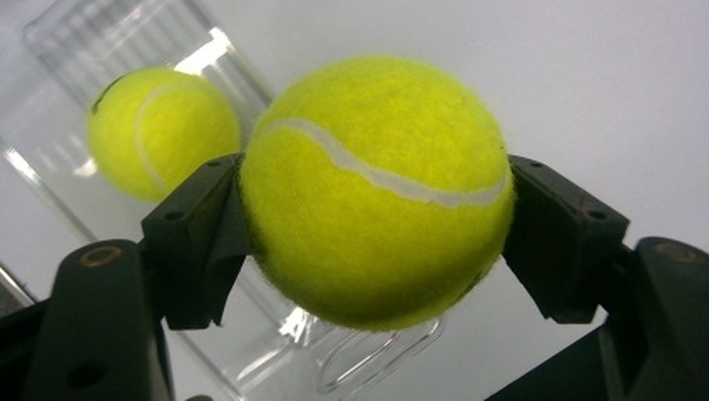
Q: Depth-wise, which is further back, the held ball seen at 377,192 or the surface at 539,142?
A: The surface at 539,142
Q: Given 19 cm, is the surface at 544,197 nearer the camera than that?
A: Yep
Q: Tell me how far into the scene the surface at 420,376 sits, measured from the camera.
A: 24.6 cm
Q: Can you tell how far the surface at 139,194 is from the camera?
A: 18.5 cm
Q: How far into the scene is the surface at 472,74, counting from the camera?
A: 21.6 cm
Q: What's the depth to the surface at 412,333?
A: 24.1 cm
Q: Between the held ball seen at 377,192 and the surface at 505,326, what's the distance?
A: 22.1 cm
